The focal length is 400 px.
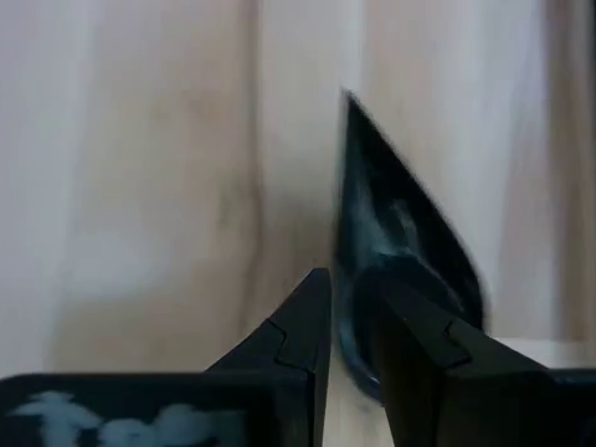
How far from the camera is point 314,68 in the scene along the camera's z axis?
0.14m

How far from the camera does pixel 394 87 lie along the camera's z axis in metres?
0.14

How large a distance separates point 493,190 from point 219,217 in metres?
0.10

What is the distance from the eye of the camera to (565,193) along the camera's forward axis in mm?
144

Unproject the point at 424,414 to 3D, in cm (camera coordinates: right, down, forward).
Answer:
(2.1, 3.2, 6.6)

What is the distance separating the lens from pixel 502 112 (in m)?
0.14

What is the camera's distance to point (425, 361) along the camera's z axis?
64 millimetres

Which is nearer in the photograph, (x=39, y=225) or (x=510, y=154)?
(x=39, y=225)

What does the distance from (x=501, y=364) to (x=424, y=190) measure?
0.214 ft

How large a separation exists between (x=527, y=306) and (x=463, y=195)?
0.147 feet

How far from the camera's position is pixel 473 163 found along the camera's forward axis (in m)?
0.14

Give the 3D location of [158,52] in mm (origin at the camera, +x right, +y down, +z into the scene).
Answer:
(-44, -54, 130)

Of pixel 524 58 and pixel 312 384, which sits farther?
pixel 524 58

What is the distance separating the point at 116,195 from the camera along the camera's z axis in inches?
4.85

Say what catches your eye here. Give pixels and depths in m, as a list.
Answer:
- dark teardrop mini plate (405, 242): 0.115 m

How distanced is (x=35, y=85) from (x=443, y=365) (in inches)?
5.30

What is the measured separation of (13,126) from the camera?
0.12 meters

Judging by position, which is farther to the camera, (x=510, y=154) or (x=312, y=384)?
(x=510, y=154)
